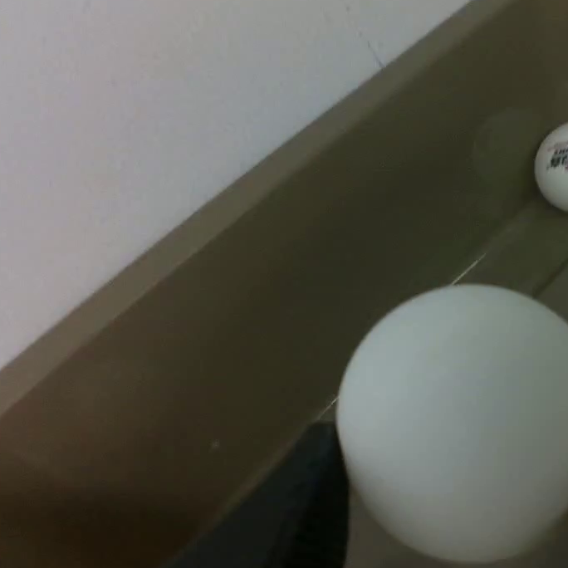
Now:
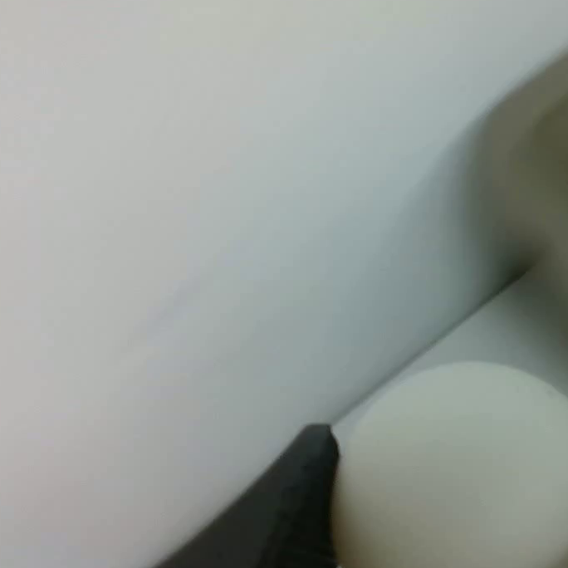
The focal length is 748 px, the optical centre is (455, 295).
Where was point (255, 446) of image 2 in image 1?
out of view
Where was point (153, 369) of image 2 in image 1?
out of view
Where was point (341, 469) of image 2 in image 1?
on the gripper
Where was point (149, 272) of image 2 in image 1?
out of view
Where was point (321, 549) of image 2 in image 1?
on the gripper
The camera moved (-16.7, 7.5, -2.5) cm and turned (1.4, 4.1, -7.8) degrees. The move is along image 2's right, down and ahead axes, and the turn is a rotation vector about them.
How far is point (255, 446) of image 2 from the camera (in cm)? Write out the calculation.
In image 1: out of view, so can't triangulate
Depth by eye ≈ 26.9 cm
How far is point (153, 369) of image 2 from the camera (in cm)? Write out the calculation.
In image 1: out of view, so can't triangulate
Depth by eye ≈ 21.2 cm
